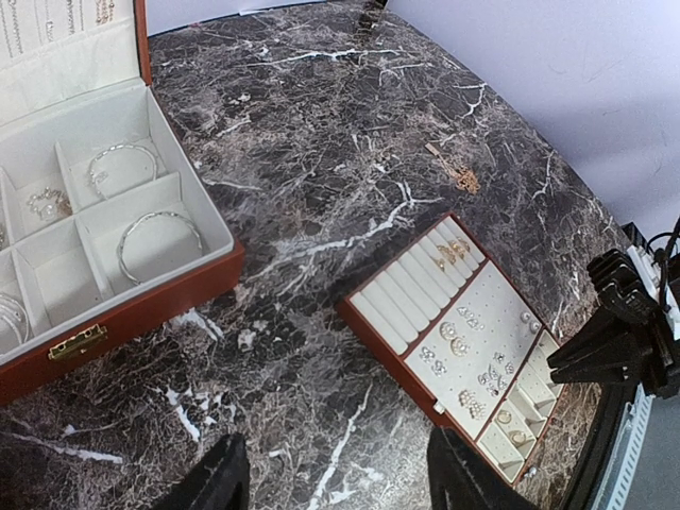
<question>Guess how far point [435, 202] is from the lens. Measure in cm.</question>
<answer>37.6 centimetres</answer>
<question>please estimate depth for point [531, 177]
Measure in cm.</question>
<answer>47.5 centimetres</answer>
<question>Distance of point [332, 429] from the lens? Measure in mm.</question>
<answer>237 millimetres</answer>
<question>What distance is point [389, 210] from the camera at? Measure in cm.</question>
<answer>34.8 centimetres</answer>
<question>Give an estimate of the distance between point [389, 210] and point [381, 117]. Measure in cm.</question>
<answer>14.1 centimetres</answer>
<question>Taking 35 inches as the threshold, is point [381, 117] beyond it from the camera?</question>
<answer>no</answer>
